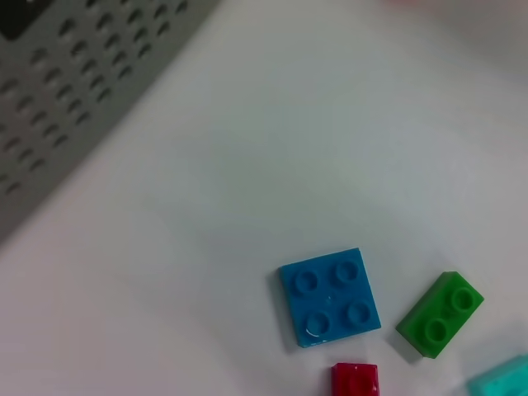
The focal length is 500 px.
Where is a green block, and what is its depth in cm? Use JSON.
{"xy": [439, 313], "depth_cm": 19.1}
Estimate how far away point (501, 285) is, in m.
0.204
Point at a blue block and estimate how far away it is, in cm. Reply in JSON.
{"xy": [330, 298], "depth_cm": 19.0}
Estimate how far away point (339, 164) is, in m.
0.206
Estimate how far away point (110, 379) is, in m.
0.184
